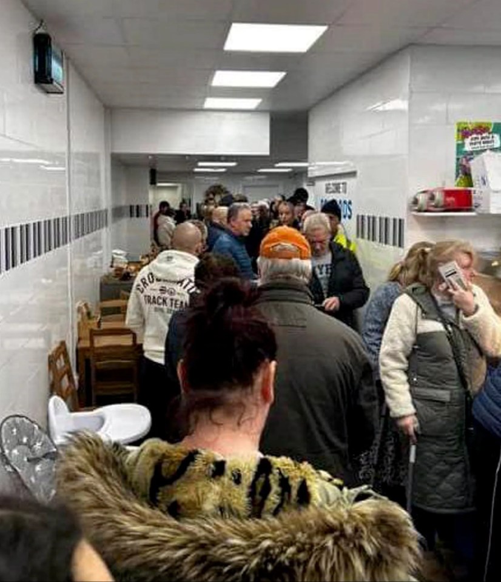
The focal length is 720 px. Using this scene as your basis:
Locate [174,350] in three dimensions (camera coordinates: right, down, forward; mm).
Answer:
(-341, 270, 3264)

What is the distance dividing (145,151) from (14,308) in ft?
17.4

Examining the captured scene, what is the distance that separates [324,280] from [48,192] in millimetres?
1874

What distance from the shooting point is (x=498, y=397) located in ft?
8.82

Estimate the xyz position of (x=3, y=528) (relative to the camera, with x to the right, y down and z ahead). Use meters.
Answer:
(-0.24, 0.23, 0.69)

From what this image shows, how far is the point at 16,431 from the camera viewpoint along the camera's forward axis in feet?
8.50

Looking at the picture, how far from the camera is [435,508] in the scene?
314 centimetres

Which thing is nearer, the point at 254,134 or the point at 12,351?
the point at 12,351

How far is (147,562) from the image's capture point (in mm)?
1183

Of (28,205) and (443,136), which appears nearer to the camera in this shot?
(28,205)

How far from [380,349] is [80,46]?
3.03 metres

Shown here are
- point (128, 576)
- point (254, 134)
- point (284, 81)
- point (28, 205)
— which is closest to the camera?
point (128, 576)

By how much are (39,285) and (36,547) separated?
354cm

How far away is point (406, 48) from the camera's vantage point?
4836 mm

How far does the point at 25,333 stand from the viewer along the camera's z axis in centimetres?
370

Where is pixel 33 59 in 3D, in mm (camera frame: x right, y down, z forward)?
(-1189, -1269, 3965)

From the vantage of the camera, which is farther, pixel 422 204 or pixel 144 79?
pixel 144 79

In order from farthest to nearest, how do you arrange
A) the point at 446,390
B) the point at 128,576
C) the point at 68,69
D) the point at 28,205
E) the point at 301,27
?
the point at 68,69
the point at 301,27
the point at 28,205
the point at 446,390
the point at 128,576

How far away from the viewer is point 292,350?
229 centimetres

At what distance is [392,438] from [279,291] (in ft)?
4.49

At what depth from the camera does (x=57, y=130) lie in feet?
15.8

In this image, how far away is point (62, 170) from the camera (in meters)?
4.96

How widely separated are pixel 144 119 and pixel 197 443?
7457mm
